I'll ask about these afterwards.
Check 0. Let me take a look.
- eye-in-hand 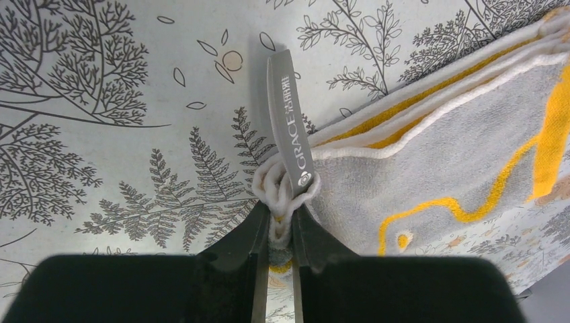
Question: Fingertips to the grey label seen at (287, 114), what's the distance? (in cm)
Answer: ~5.1cm

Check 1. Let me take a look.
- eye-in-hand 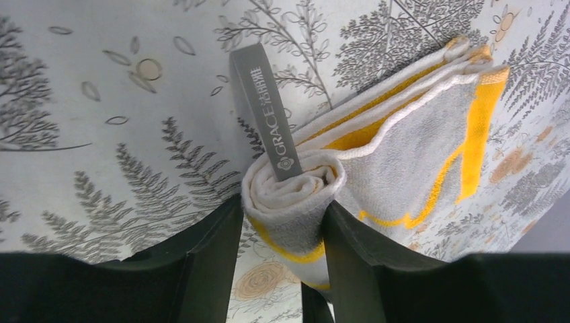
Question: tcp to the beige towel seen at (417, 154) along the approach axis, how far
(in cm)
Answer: ~3.7cm

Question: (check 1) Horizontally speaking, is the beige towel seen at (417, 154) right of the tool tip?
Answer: yes

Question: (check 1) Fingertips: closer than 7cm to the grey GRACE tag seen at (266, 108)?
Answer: yes

